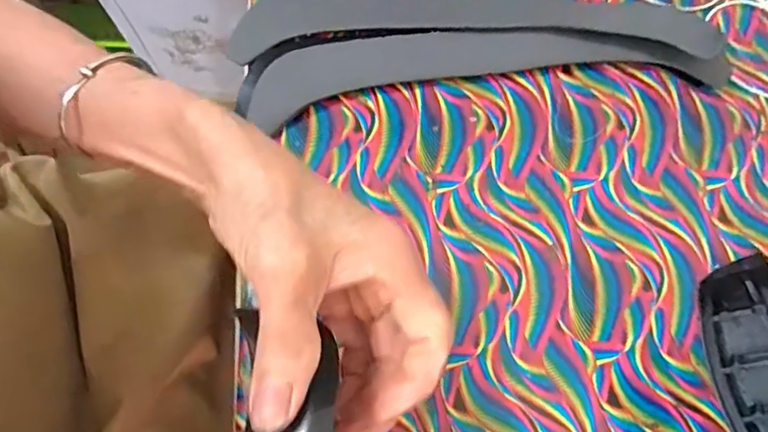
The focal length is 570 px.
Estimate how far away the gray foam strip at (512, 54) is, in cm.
35.8
